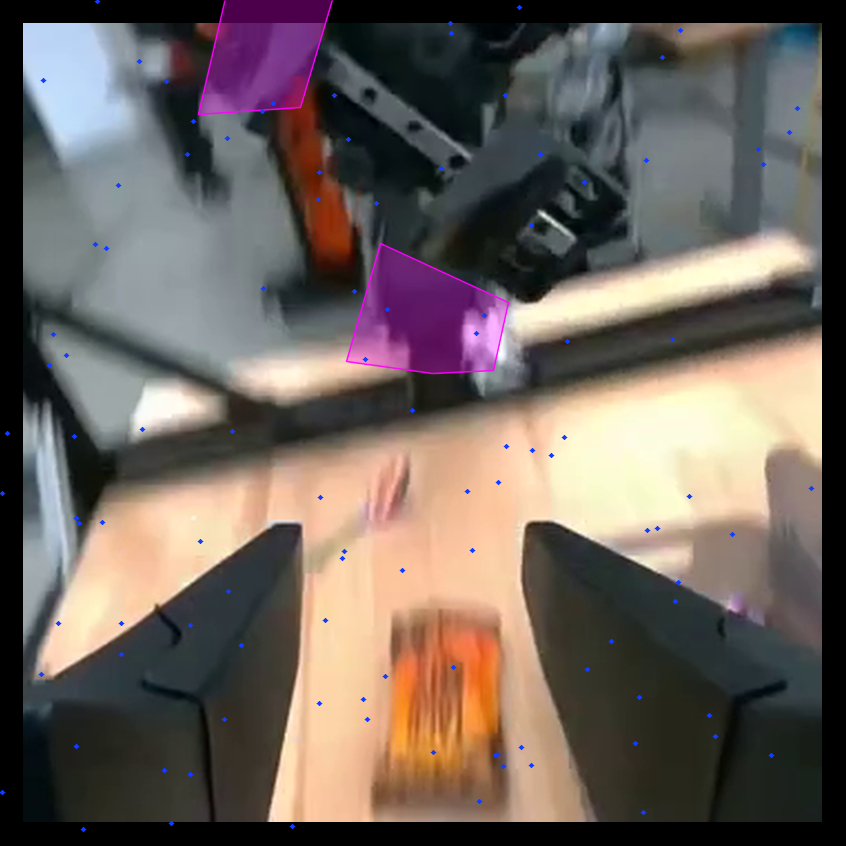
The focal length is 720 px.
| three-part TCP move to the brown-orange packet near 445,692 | 51 mm right, then 241 mm down, then 247 mm forward. |
